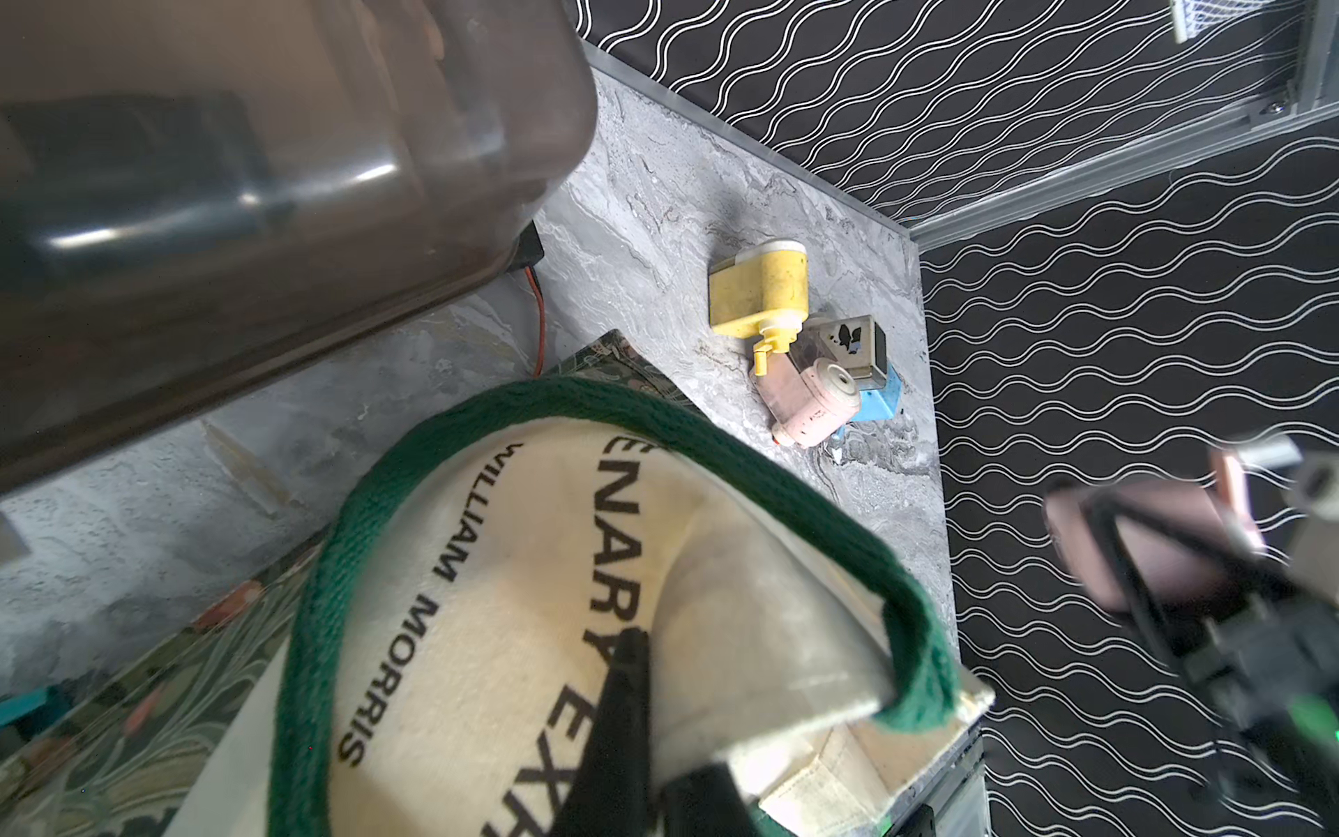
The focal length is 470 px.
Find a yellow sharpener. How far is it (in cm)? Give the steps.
Position in the image: (755, 283)
Opposite edges: (709, 309), (807, 306)
Size in pixels = sqrt((807 - 709)**2 + (309 - 306)**2) = 98 px
Physical size ~ 8.7 cm
Depth = focal length * physical size / size in pixels = 470 * 8.7 / 98 = 41.7 cm
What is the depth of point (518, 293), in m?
0.315
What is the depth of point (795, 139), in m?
0.549
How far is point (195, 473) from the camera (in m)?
0.209
